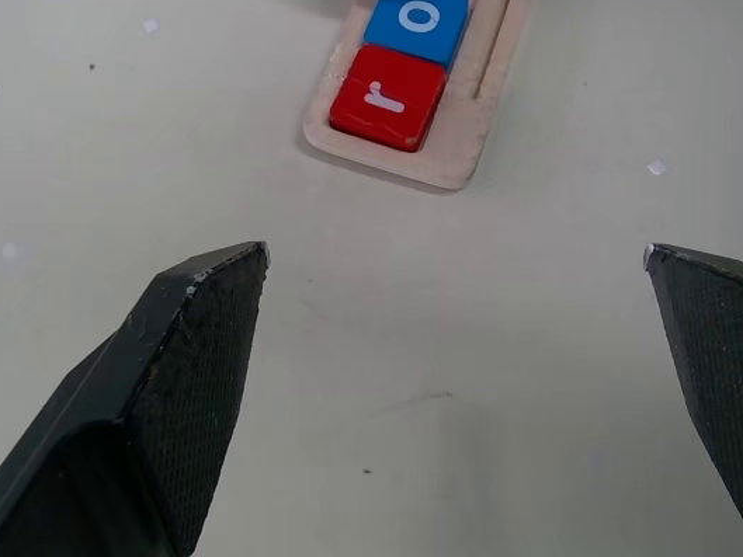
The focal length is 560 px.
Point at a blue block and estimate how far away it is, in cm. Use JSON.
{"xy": [417, 20], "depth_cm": 19.0}
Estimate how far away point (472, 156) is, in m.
0.179
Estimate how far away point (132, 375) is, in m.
0.061
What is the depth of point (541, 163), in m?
0.180
